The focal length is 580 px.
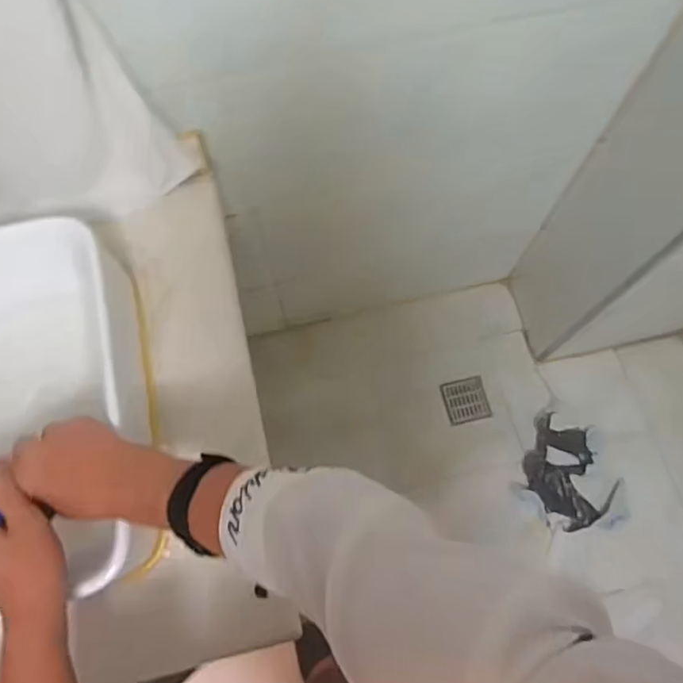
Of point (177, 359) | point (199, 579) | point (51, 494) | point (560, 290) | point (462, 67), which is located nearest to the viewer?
point (51, 494)

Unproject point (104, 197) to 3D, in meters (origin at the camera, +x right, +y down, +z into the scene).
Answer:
(-0.303, -0.186, 0.718)

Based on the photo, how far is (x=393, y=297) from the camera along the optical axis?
4.857 ft

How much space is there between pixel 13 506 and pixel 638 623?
1256 mm

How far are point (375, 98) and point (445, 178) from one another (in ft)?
0.789

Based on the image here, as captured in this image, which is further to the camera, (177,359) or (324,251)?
(324,251)

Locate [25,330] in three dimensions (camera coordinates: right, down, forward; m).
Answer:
(-0.347, -0.015, 0.629)

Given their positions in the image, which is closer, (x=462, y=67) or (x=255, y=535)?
(x=255, y=535)

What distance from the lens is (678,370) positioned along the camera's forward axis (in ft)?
4.829

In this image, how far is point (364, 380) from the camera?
145.7 cm

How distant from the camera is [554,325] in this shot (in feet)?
4.567

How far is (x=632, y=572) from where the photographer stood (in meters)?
1.295

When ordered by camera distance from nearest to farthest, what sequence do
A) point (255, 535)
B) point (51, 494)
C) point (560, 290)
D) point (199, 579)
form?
1. point (255, 535)
2. point (51, 494)
3. point (199, 579)
4. point (560, 290)

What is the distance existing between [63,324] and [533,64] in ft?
3.195

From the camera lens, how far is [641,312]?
1.518 metres

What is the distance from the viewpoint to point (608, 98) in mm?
1040

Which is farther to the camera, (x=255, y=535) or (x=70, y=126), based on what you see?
(x=70, y=126)

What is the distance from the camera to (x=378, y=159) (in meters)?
1.330

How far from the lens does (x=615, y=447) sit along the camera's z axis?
1326 millimetres

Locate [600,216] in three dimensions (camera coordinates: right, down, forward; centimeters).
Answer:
(51.4, -25.6, 115.7)

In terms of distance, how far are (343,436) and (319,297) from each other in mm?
349

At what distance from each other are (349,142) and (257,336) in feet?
1.701

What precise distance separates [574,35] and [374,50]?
0.389 meters
